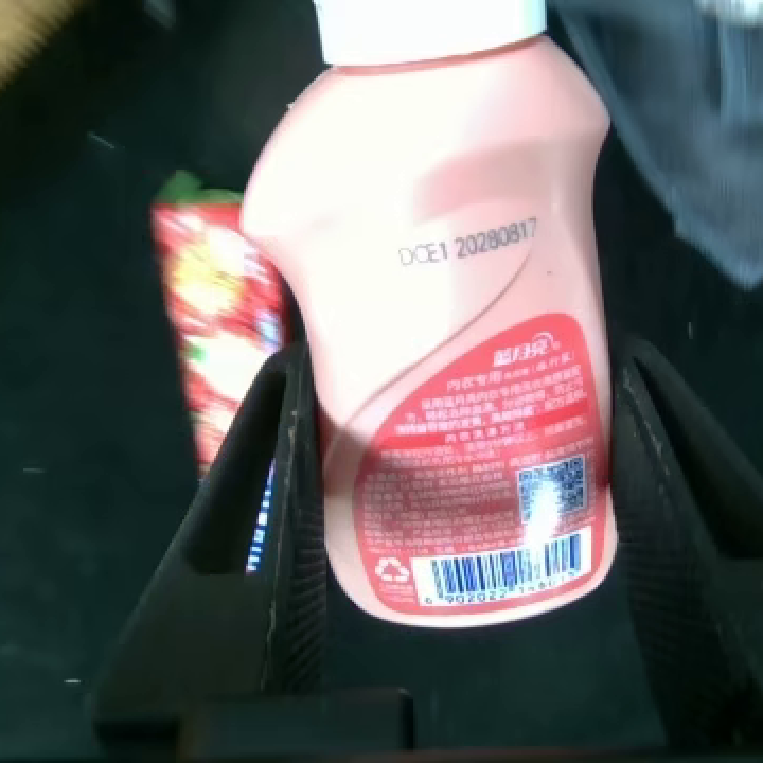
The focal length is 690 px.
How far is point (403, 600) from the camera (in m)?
0.11
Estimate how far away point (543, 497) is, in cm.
10.3
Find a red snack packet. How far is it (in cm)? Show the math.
Pixel: (206, 318)
Opposite edges: (173, 326), (281, 305)
Size in pixels = sqrt((281 - 173)^2 + (326 - 305)^2) = 110 px
Actual size: about 3.1 cm
Distance = focal length * actual size / size in pixels = 690 * 3.1 / 110 = 19.4 cm
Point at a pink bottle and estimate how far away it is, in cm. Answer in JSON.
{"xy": [446, 318], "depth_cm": 9.1}
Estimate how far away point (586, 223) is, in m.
0.10
